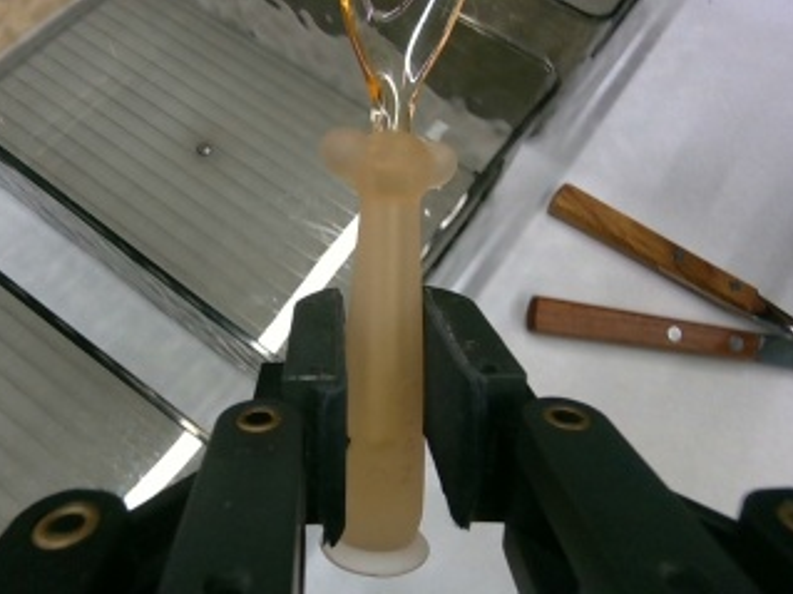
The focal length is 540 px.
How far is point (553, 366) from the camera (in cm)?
23.7
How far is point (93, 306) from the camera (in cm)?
23.8
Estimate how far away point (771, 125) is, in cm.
29.4
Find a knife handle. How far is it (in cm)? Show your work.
Location: (575, 207)
Edges: (556, 197), (764, 309)
Size in pixels = sqrt((764 - 556)**2 + (309 - 197)**2) = 236 px
Real size ~ 10.3 cm
Distance from the camera = focal length * real size / size in pixels = 540 * 10.3 / 236 = 23.6 cm
